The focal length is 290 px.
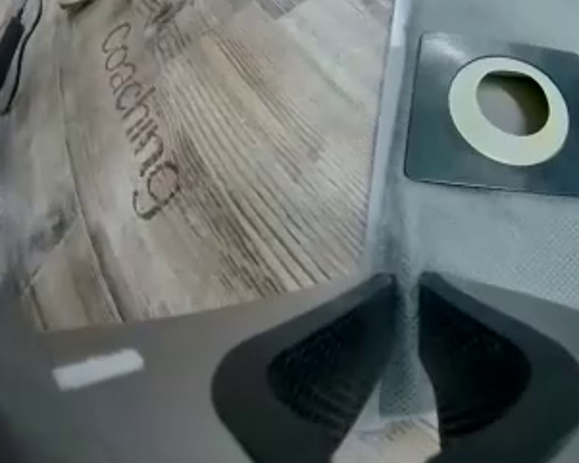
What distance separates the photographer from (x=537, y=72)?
0.10 m

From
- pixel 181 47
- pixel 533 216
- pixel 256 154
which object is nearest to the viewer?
pixel 533 216

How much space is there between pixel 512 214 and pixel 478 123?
0.163 feet

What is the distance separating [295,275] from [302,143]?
0.238ft

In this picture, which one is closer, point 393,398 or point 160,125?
point 393,398

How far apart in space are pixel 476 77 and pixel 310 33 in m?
0.12

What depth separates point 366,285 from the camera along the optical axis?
105 mm

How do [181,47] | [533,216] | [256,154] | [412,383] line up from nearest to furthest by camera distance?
[533,216]
[412,383]
[256,154]
[181,47]

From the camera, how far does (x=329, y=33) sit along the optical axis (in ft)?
0.55

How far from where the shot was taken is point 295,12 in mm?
180

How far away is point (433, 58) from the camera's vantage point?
129mm

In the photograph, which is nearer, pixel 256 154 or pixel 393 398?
pixel 393 398

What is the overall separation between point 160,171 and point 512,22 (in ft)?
0.82

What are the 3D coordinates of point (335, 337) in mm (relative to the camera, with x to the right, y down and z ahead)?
(12, 30, 86)

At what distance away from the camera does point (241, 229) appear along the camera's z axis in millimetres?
174

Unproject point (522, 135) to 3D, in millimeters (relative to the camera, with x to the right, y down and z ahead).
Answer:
(112, -42, 106)

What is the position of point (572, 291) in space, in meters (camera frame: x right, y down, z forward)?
(0.130, 0.042, 0.102)

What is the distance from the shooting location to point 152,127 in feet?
0.69

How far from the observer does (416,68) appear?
13.5 centimetres

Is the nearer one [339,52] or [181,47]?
[339,52]

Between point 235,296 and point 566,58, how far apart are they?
0.23m

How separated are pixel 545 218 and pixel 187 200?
0.20 m

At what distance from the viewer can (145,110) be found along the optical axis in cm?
21.6
